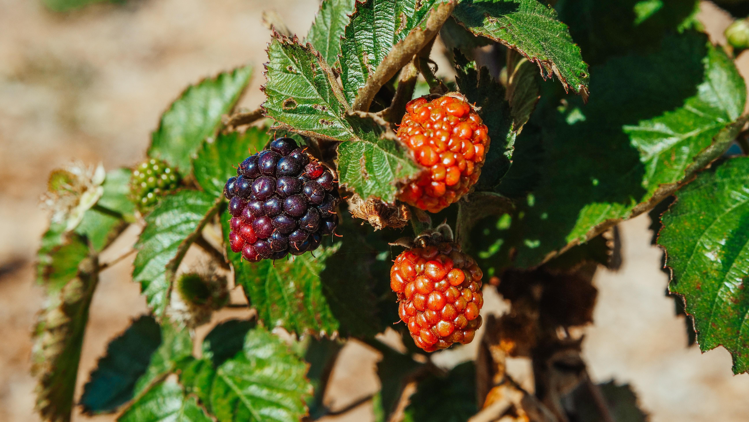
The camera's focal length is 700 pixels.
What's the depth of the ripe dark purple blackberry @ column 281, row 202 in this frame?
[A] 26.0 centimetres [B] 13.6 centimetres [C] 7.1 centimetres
[B]
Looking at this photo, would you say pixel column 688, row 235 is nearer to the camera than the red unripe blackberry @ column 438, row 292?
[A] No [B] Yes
[A]
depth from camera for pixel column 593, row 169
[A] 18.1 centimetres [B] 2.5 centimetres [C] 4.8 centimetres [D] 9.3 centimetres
[A]
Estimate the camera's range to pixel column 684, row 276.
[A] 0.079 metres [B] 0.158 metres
[B]
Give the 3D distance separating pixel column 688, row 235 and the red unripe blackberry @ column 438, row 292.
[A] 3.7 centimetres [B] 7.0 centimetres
[B]
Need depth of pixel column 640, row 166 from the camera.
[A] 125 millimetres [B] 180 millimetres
[B]
